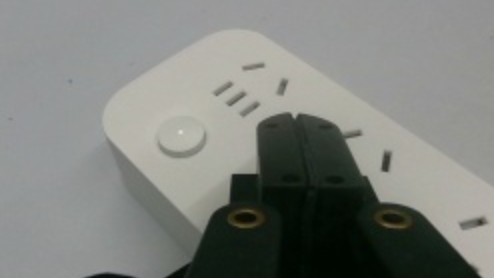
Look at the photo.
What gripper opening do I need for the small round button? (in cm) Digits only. 1.4
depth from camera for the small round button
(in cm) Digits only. 13.4
